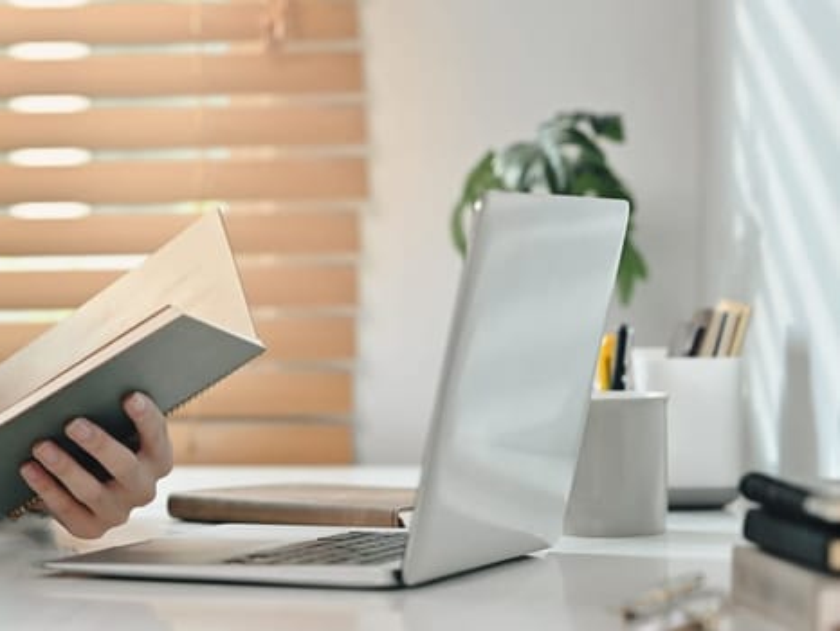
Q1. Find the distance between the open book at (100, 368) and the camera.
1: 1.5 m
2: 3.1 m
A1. 1

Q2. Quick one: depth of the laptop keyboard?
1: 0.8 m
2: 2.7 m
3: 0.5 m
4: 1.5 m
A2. 4

